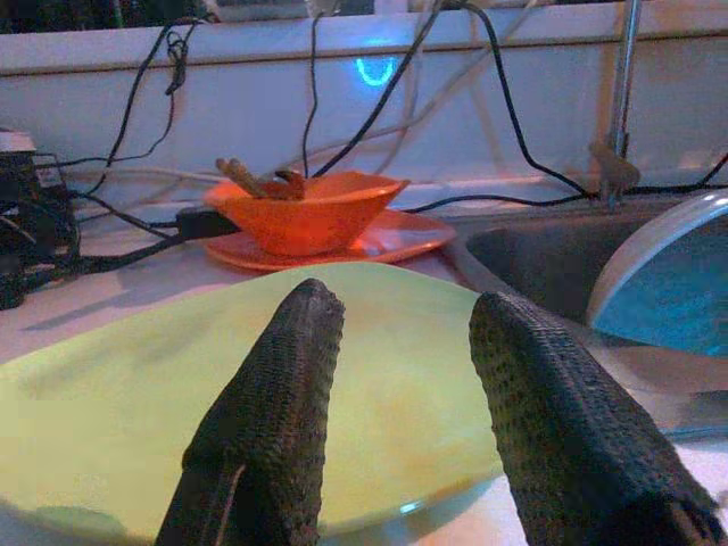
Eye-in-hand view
How far does the camera sit from the point at [651, 369]? Write numbers in words. twenty-one centimetres
Give the depth of the point at [466, 204] relative to the camera. Write numbers in words. sixty-two centimetres
What's the z-distance of the point at [305, 431] from the camera? Write numbers in words. six centimetres
Between the point at [571, 71] and the point at [305, 431], how far is it? Write numbers in words. sixty-three centimetres
the depth at the point at [571, 71]? Write numbers in words. fifty-seven centimetres
